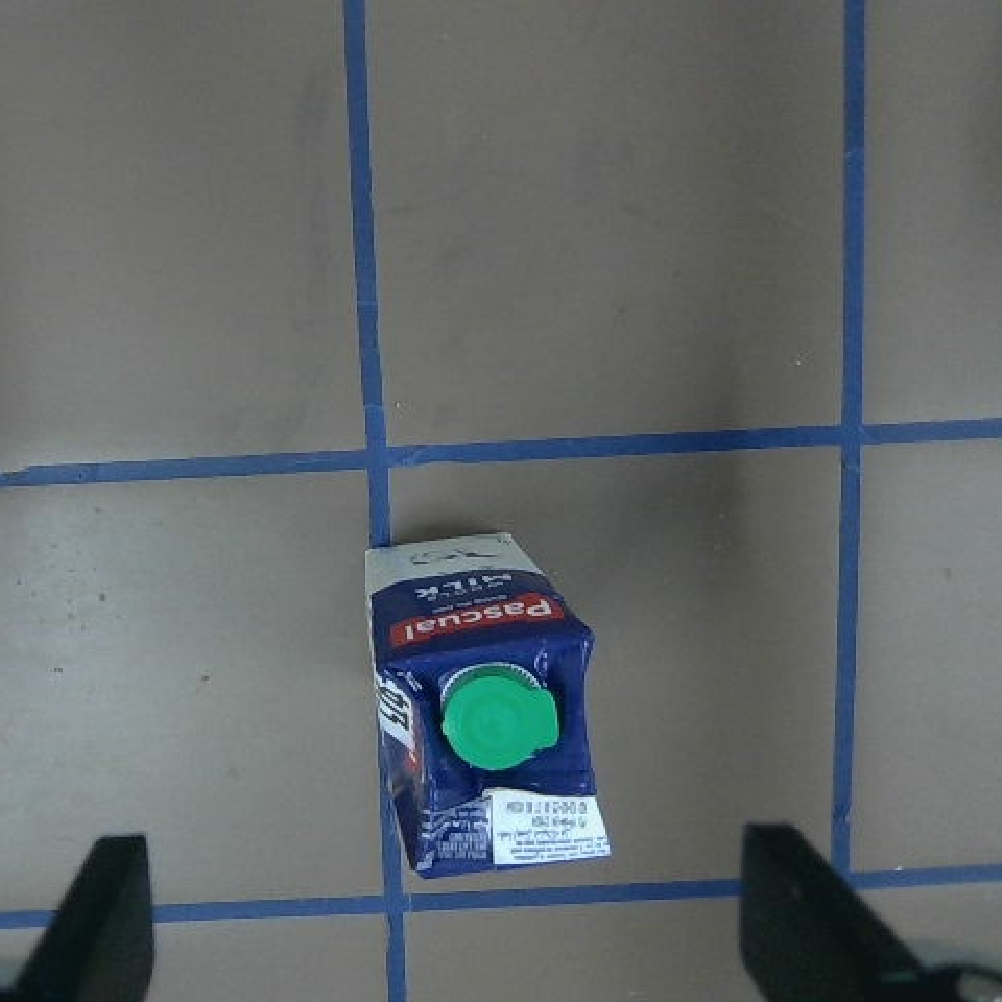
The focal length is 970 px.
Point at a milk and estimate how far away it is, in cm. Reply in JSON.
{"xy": [487, 712], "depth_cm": 30.0}
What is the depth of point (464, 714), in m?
0.301
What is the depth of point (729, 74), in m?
0.460
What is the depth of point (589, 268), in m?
0.473
